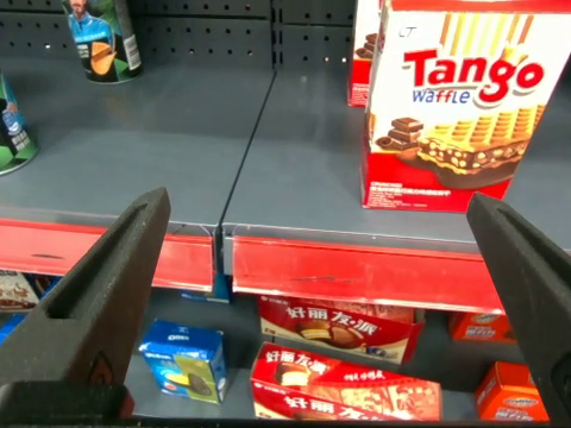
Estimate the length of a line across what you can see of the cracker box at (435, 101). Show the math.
Actual size ~ 10.4 cm
Edges: (370, 98), (544, 107)
Size in the image = sqrt((544 - 370)**2 + (107 - 98)**2) = 174 px
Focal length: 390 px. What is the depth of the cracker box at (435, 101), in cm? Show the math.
Depth = focal length * actual size / size in the image = 390 * 10.4 / 174 = 23.3 cm
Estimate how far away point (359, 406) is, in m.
0.470
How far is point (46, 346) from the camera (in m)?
0.068
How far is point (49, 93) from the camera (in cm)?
43.1
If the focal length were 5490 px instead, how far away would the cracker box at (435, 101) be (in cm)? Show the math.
Depth = focal length * actual size / size in the image = 5490 * 10.4 / 174 = 328.1 cm
